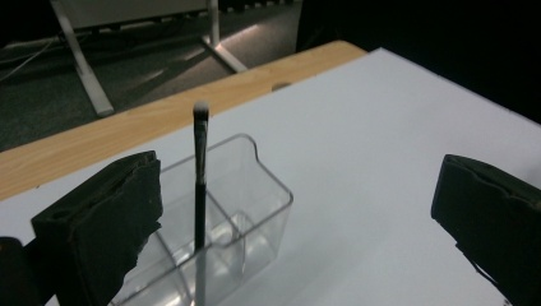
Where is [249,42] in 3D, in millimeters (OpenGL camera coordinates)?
(-147, 771, -1926)

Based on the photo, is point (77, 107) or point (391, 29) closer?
point (391, 29)

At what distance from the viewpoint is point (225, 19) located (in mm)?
2150

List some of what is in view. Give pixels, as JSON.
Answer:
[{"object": "clear organiser", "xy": [244, 217]}]

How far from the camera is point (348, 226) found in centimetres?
27.4

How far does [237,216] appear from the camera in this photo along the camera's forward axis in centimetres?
26.5

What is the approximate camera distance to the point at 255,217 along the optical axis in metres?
0.25

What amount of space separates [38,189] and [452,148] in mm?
488

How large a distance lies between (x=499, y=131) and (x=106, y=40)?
2.06 m

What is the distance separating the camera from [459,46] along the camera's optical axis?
911 millimetres

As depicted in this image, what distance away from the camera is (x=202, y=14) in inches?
83.55

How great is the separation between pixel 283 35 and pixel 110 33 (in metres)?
1.19

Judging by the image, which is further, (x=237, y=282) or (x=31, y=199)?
(x=31, y=199)

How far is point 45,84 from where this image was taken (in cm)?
140.1

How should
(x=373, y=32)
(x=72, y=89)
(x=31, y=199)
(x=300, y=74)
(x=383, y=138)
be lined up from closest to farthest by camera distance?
1. (x=31, y=199)
2. (x=383, y=138)
3. (x=300, y=74)
4. (x=373, y=32)
5. (x=72, y=89)

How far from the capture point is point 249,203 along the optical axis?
245mm

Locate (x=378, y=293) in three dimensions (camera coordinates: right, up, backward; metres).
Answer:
(0.091, -0.118, -0.232)

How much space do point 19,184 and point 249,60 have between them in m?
1.59
